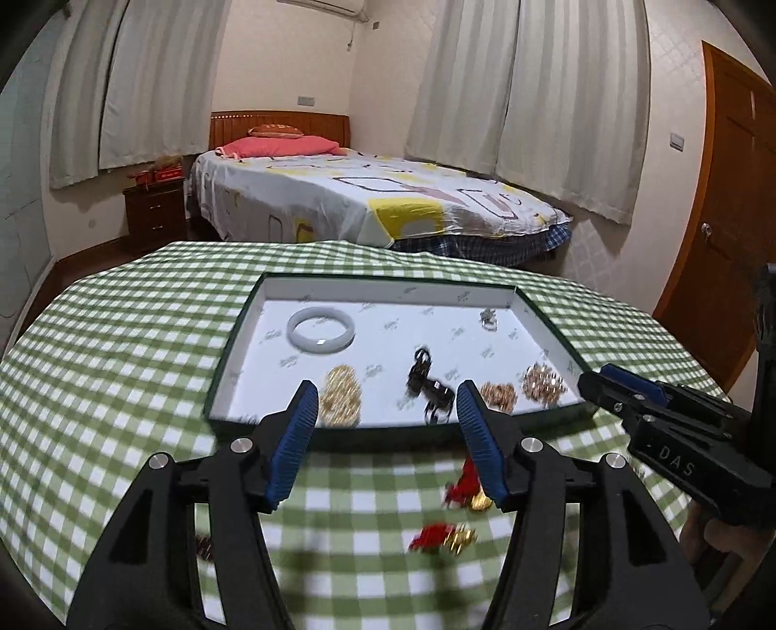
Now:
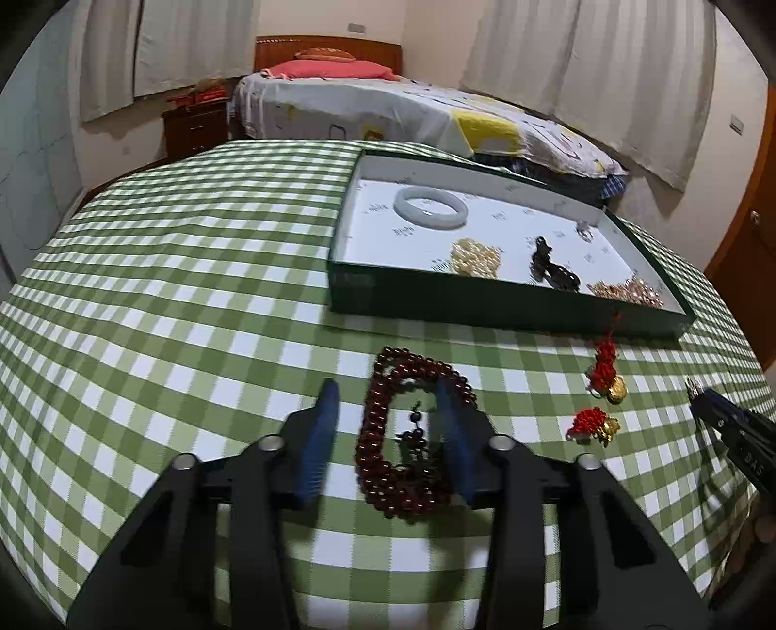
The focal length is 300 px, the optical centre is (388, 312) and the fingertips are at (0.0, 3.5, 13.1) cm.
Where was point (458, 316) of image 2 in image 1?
[314, 448]
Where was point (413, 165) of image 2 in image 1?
[310, 283]
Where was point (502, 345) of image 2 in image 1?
[356, 470]
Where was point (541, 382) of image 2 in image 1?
[390, 501]
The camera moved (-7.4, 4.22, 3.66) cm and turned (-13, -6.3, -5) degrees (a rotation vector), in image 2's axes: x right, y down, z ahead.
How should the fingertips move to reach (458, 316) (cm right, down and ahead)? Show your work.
Match in image 1: (314, 448)
Lens distortion: too large to triangulate
Estimated depth: about 16.7 cm
Right of the camera = (x - centre x) * depth / focal length = (458 - 388) * 16.7 / 300 = 3.9 cm
Down from the camera = (y - centre y) * depth / focal length = (316 - 312) * 16.7 / 300 = 0.2 cm
From the fingertips = (right, down, depth) - fingertips = (3.9, 0.2, 16.7) - (0.0, 3.5, 13.1) = (3.9, -3.3, 3.6) cm
Between the fingers? no
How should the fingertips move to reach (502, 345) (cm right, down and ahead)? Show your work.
Match in image 1: (356, 470)
Lens distortion: too large to triangulate
Estimated depth: about 16.4 cm
Right of the camera: about 6.6 cm
Down from the camera: about 1.9 cm
From the fingertips = (right, down, depth) - fingertips = (6.6, 1.9, 16.4) - (0.0, 3.5, 13.1) = (6.6, -1.6, 3.3) cm
Between the fingers? no
